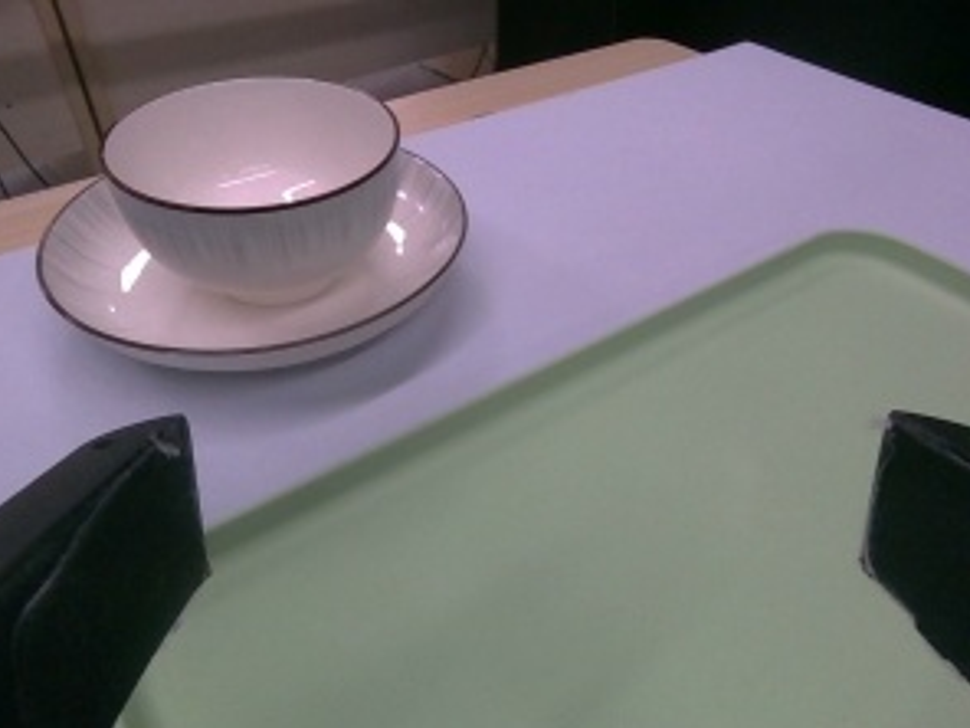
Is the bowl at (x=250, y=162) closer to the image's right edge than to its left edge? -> no
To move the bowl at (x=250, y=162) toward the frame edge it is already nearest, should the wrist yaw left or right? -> right
